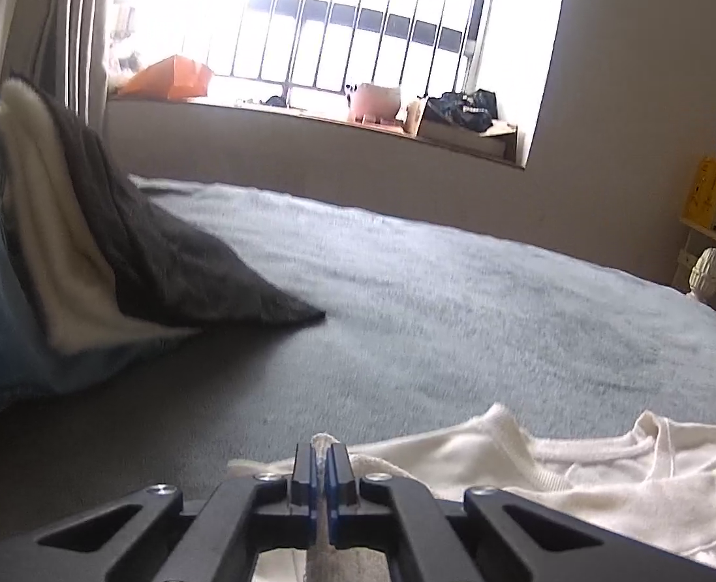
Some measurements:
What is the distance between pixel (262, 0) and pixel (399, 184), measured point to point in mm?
~1221 millimetres.

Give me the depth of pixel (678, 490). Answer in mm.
~285 millimetres.

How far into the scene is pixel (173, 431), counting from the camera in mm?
~257 millimetres.

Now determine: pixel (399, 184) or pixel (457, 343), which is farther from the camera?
Pixel (399, 184).

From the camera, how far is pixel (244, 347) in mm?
~362 millimetres.

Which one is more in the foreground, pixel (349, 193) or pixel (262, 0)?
Pixel (349, 193).

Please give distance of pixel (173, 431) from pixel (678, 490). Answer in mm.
~357 millimetres.

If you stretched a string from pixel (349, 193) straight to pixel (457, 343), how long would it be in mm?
~1170 millimetres.

